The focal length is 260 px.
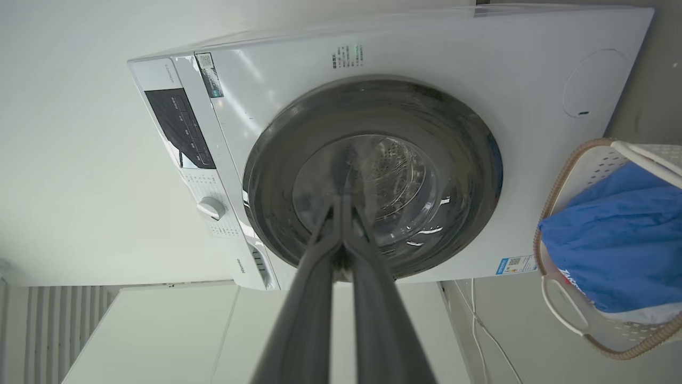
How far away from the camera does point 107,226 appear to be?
135.1 cm

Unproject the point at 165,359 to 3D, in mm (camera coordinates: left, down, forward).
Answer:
(787, 785, 1162)

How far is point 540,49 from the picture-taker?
38.6 centimetres

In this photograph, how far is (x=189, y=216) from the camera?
131.0 cm

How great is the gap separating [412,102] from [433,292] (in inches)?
53.06

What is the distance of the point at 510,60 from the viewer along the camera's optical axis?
39.4 centimetres

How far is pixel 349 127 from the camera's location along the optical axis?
16.61 inches

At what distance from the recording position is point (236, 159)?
1.604 ft

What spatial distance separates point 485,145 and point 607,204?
19.3cm

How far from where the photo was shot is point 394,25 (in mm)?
369

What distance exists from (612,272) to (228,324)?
1435 mm

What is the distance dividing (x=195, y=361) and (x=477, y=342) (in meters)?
1.279

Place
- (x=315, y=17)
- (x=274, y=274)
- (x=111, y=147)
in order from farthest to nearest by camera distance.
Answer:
(x=111, y=147)
(x=315, y=17)
(x=274, y=274)

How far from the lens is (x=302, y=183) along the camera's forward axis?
1.704 ft

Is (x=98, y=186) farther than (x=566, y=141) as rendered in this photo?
Yes

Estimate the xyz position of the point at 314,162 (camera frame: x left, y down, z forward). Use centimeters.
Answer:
(4.5, -4.8, 49.5)

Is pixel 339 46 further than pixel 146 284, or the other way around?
pixel 146 284

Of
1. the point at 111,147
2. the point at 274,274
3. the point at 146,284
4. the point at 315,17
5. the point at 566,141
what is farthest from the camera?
the point at 146,284

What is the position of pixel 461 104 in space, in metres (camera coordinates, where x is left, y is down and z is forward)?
(-0.182, -0.125, 0.388)

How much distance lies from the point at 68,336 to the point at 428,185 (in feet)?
7.931

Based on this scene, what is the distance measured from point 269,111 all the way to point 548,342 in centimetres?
95.7

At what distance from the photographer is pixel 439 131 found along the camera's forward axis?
427 millimetres

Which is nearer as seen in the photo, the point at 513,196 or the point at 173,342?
the point at 513,196
